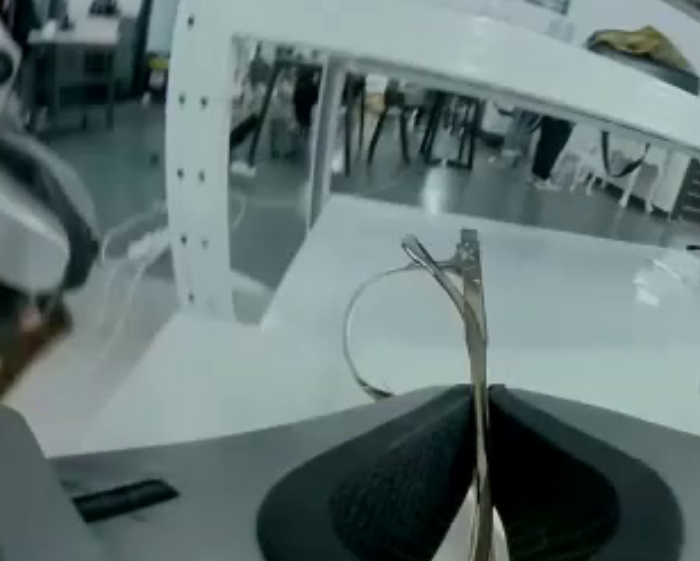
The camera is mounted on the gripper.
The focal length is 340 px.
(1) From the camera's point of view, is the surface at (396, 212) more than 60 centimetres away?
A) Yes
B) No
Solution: A)
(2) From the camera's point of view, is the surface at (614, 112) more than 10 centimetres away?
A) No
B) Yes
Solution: B)
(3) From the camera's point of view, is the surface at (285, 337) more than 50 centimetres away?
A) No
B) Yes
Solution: A)
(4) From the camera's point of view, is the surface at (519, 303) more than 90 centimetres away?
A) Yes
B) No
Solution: B)
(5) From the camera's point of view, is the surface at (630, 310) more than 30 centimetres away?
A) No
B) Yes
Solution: B)
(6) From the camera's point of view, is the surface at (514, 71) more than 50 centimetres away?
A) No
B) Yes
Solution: A)
